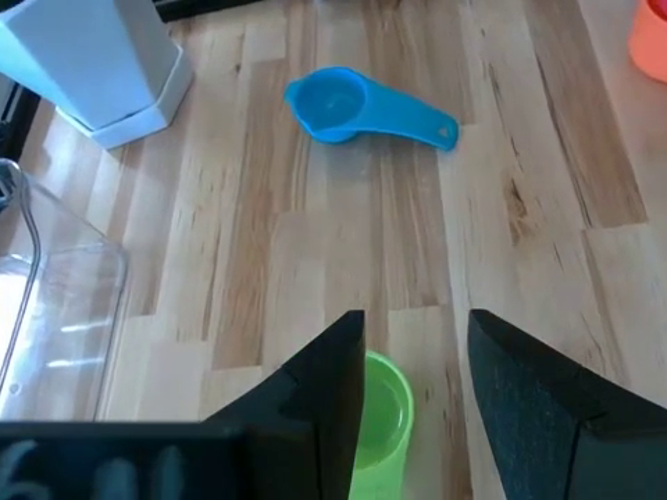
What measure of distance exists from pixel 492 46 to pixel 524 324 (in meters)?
0.241

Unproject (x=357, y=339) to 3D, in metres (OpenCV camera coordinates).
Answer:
(0.005, 0.018, 0.088)

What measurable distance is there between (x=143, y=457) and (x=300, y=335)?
28.1cm

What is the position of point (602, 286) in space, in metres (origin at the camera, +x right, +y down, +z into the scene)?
(0.169, 0.023, 0.266)

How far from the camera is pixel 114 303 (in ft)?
1.223

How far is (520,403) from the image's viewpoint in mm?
73

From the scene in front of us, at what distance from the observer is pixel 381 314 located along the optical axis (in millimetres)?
303

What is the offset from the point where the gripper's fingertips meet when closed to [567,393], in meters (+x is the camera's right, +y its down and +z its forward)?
(0.013, 0.001, -0.045)

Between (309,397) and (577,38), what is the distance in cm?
39.9

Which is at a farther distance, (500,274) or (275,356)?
(275,356)

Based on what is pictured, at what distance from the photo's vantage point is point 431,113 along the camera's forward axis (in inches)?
13.40

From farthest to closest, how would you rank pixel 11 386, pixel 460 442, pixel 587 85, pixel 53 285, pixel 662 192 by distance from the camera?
pixel 53 285 > pixel 11 386 > pixel 587 85 > pixel 662 192 > pixel 460 442

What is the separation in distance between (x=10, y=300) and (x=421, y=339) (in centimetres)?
34.9

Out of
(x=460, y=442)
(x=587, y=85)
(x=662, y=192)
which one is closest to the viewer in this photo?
(x=460, y=442)

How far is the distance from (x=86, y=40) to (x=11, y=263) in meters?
0.206

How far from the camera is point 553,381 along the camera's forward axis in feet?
0.218

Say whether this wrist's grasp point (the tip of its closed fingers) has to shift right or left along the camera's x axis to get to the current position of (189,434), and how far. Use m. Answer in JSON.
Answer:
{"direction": "left", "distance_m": 0.033}

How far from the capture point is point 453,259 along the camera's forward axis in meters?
0.304

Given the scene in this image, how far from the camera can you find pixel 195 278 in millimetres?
361

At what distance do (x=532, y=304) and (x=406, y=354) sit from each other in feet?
0.286

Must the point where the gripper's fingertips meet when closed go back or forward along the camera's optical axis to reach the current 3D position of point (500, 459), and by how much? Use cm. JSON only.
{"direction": "back", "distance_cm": 2.4}

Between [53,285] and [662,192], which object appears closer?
[662,192]

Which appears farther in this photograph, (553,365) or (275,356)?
(275,356)

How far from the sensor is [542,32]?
1.182ft

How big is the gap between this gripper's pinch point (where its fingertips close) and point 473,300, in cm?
19.4

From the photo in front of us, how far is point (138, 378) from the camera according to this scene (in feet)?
1.112

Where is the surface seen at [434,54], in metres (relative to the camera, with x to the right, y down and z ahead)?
(0.088, -0.170, 0.385)
